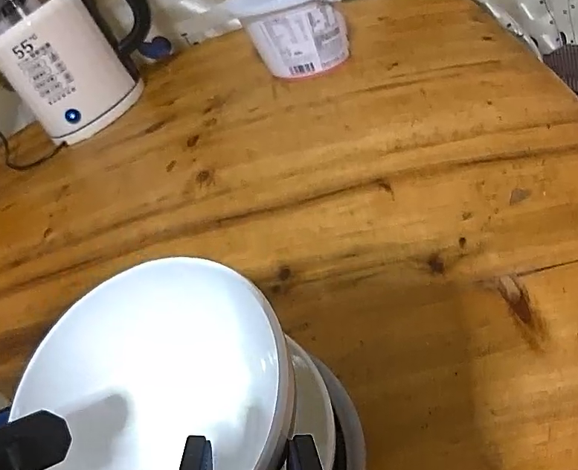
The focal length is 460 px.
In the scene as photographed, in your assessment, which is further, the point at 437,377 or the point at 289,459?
the point at 437,377

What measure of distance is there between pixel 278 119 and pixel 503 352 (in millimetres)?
277

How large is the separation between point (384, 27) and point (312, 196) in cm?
29.1

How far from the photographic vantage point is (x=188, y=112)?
18.58 inches

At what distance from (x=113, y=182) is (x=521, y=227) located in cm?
35.6

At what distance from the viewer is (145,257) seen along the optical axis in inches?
12.90

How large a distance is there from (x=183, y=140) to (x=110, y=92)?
6.66 inches

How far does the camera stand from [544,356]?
7.55 inches

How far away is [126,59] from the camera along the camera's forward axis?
1.772 feet

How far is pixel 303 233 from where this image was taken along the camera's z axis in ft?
0.965

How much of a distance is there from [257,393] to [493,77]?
13.81 inches

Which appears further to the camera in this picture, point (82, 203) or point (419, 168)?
point (82, 203)

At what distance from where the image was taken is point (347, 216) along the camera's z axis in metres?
0.292

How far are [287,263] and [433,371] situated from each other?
11.3cm

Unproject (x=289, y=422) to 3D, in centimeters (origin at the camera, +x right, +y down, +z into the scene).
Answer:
(0.1, 4.9, 11.3)

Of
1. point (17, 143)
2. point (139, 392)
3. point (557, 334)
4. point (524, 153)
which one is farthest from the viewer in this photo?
point (17, 143)

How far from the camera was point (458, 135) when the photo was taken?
0.318m

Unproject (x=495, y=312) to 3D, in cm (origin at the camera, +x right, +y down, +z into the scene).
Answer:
(10.7, 3.5, 21.6)

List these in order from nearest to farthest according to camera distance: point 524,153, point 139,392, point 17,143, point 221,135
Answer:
point 139,392 < point 524,153 < point 221,135 < point 17,143

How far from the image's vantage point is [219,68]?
0.533 meters

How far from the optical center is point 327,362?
22.5cm

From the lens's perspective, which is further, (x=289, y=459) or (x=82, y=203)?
(x=82, y=203)

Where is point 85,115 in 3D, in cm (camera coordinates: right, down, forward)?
(-24.1, -15.6, 51.2)
